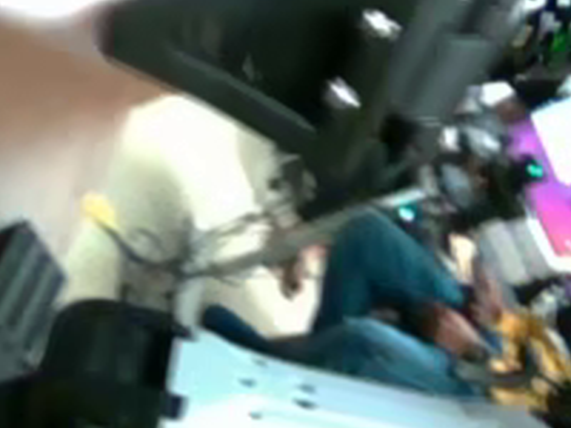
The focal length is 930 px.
What's the length of the vector from the surface at (12, 315) to the surface at (84, 24)? 17.2 in.
Tell me how far into the scene the surface at (18, 201) sits, measured from the camera. 27.0 in.
The surface at (341, 107) — depth? 9.2 in.
